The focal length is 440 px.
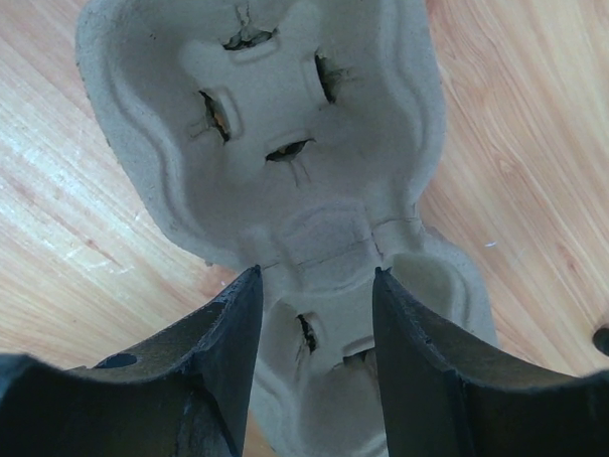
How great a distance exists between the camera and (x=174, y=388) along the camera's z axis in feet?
0.195

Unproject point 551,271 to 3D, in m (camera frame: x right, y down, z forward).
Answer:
(0.159, 0.028, 0.274)

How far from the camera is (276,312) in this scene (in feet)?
0.587

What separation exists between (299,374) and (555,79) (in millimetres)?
209

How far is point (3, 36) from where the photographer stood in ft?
0.630

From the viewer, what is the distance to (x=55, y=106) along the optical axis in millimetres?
203

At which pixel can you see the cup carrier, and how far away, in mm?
(269, 134), 179 mm

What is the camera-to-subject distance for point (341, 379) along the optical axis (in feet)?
0.712

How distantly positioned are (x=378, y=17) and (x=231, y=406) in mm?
119

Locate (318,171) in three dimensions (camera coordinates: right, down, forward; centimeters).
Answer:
(0.6, -2.2, 16.9)

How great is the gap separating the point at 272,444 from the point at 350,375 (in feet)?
0.176

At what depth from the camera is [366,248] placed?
0.160 metres

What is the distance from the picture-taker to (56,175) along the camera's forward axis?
21.2cm

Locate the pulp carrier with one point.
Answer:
(279, 104)

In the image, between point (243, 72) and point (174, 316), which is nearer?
point (243, 72)

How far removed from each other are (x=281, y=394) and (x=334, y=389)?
4.7 centimetres

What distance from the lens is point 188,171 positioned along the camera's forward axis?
0.478 ft

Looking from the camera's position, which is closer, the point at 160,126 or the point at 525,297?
the point at 160,126

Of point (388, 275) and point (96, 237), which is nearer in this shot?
point (388, 275)
